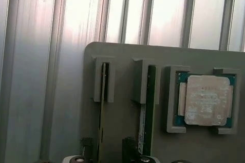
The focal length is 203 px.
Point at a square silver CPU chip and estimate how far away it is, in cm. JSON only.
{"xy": [207, 100], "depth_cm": 17.2}
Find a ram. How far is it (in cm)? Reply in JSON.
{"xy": [100, 108], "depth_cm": 15.9}
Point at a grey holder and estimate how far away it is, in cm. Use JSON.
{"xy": [122, 57], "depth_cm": 18.1}
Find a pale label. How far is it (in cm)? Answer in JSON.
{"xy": [144, 118], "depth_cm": 16.9}
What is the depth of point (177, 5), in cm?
19.0
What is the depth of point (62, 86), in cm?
18.4
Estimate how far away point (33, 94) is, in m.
0.18
